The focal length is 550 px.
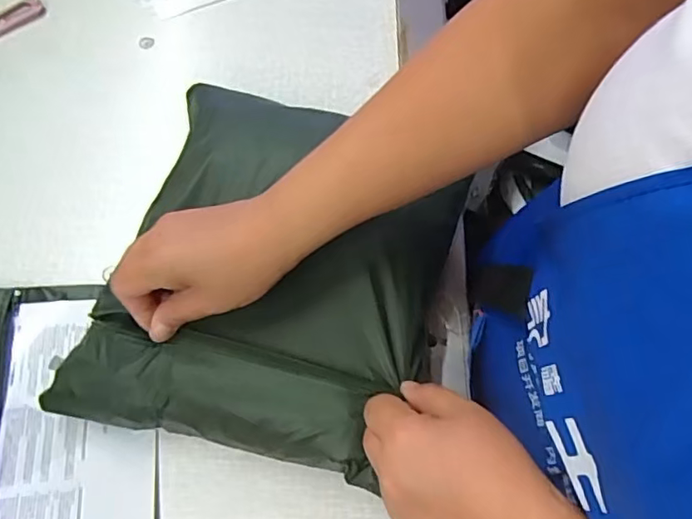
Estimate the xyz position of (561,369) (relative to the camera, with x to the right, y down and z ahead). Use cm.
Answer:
(9.0, 4.6, 23.3)

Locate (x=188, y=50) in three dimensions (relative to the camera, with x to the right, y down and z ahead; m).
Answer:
(-0.152, -0.202, 0.535)

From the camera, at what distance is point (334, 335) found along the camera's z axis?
367 millimetres

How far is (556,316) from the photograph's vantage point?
232 millimetres

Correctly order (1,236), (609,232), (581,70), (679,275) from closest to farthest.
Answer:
(679,275) → (609,232) → (581,70) → (1,236)

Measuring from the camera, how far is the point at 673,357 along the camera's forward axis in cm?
16.6

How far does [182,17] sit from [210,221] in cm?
32.4

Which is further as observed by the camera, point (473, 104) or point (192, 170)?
point (192, 170)

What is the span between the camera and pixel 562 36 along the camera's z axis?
27.3cm

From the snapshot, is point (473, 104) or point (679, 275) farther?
point (473, 104)

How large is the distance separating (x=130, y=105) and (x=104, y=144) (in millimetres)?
48

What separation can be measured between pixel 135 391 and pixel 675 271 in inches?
12.47

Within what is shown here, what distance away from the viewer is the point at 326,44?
544 millimetres

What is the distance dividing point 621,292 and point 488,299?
0.20 m

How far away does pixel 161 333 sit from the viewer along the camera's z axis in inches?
14.08

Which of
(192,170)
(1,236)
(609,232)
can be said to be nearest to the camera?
(609,232)

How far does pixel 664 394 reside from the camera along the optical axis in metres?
0.17

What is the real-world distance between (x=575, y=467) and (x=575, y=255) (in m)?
0.10

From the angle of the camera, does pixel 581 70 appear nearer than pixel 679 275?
No

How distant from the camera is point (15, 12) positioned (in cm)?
53.6

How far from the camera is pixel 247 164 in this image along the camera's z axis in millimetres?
411

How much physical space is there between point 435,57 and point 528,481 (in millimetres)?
225

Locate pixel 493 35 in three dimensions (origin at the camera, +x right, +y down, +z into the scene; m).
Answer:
(0.075, -0.114, 0.282)
